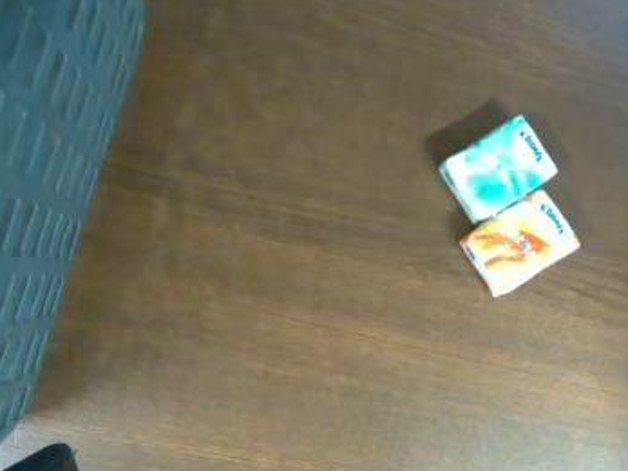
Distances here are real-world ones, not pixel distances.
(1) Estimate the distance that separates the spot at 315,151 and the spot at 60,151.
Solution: The distance is about 187 mm.
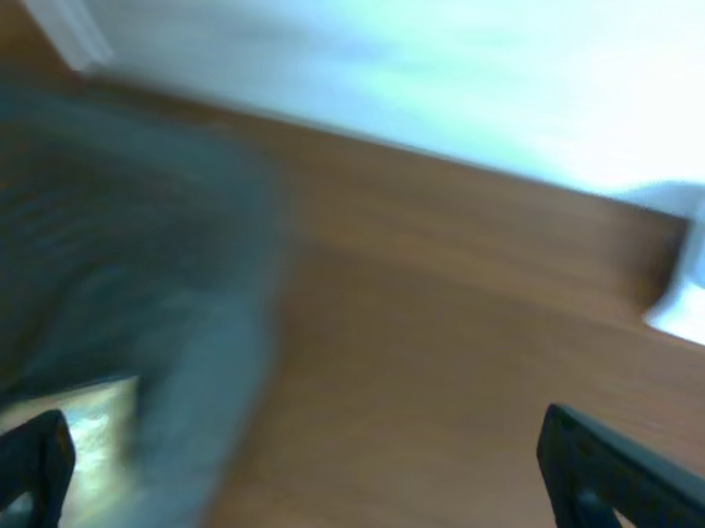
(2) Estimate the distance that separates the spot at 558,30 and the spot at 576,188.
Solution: The distance is about 220 mm.
